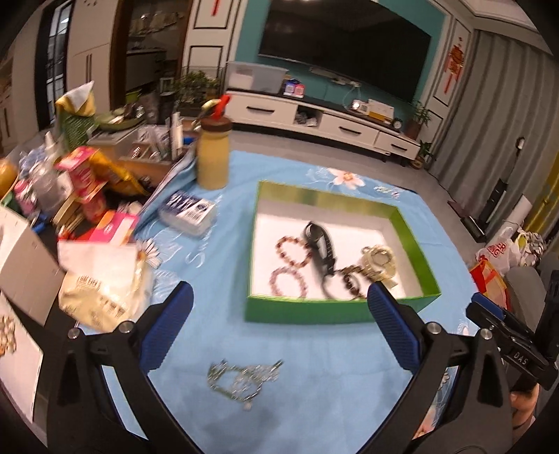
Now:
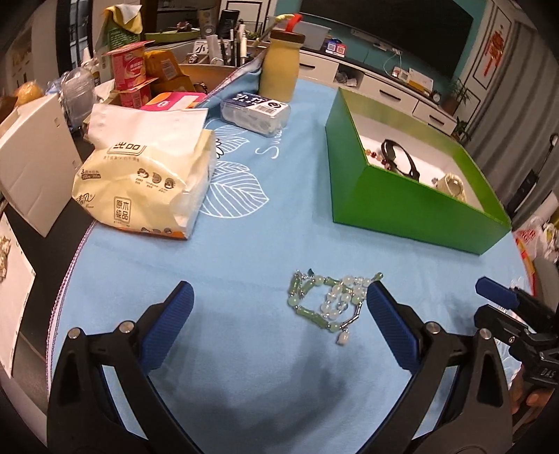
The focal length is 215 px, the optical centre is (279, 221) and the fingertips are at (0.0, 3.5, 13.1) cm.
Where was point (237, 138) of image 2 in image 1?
[172, 244]
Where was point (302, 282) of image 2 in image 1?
[217, 369]
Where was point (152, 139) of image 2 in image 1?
[103, 270]
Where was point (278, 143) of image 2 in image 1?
[205, 248]
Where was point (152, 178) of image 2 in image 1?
[109, 304]
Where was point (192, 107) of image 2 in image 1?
[128, 239]
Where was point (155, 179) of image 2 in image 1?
[111, 305]
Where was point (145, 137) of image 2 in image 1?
[99, 269]
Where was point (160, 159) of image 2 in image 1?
[112, 290]
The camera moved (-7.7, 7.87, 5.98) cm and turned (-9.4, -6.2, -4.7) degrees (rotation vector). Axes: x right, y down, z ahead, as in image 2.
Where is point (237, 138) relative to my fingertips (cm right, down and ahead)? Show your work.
Same point in image 1: (172, 244)
Lens distortion: too large to triangulate
Estimated depth ≈ 25.6 cm
Right of the camera ≈ -5.4 cm
Down from the camera ≈ -10.6 cm
From the fingertips = (right, down, depth) - fingertips = (-5.4, -10.6, 25.6) - (0.0, 3.5, 13.1) = (-5.4, -14.1, 12.5) cm
Between the fingers? no
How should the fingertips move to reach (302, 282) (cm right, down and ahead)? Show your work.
Same point in image 1: (217, 369)
Lens distortion: too large to triangulate
Estimated depth ≈ 16.2 cm
Right of the camera = (x - centre x) · depth / focal length = (302 - 279) · 16.2 / 215 = 1.7 cm
Down from the camera = (y - centre y) · depth / focal length = (282 - 221) · 16.2 / 215 = 4.6 cm
From the fingertips = (right, down, depth) - fingertips = (1.7, 4.6, 16.2) - (0.0, 3.5, 13.1) = (1.7, 1.1, 3.1) cm
Between the fingers? no
